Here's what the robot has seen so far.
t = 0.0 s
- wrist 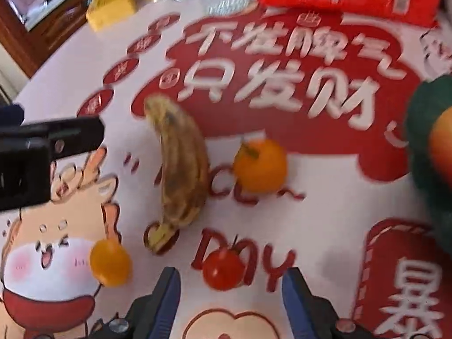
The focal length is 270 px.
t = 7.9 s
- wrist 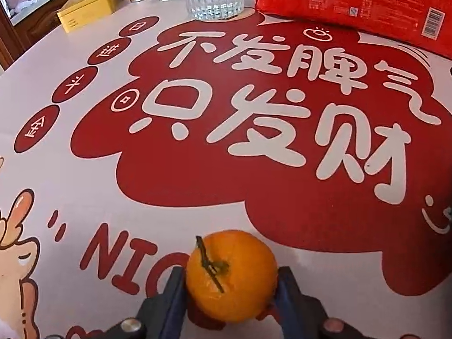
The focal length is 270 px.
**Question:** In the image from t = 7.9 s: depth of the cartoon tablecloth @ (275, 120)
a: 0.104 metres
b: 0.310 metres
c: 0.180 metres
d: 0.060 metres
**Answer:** c

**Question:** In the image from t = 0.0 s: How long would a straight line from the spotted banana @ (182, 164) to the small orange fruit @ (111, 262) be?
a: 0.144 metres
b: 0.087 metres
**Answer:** b

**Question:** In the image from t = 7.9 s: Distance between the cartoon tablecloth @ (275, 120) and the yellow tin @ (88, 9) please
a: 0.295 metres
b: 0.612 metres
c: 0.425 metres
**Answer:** c

